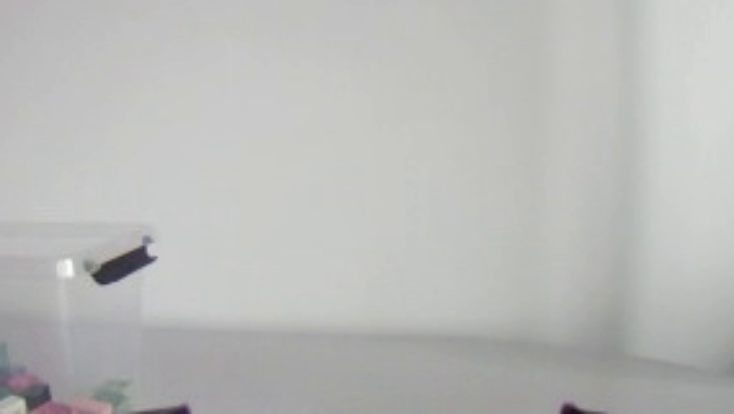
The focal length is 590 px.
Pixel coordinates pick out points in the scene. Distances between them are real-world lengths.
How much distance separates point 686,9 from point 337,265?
65.0cm

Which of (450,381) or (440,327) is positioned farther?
(440,327)

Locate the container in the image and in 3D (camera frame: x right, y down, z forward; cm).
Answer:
(3, 298), at (-26.7, 6.0, 36.9)

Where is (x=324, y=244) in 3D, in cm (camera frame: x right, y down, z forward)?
(-5.8, 5.0, 79.7)

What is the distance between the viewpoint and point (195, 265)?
799mm

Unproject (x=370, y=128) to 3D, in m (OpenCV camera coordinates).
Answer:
(0.005, -0.106, 0.783)

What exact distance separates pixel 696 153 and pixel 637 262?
7.55 inches

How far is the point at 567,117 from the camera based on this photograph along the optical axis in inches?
30.75

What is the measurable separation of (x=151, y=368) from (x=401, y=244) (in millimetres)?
366

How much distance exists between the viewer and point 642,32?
2.523 feet

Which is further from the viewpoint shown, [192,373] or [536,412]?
[192,373]

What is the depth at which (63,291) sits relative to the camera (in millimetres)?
370

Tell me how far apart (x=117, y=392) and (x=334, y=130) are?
17.36 inches

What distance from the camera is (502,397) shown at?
582mm

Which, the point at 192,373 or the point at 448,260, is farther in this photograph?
the point at 448,260

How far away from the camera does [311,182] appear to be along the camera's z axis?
0.789m

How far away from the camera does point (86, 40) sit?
0.767 metres

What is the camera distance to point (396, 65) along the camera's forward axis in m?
0.774
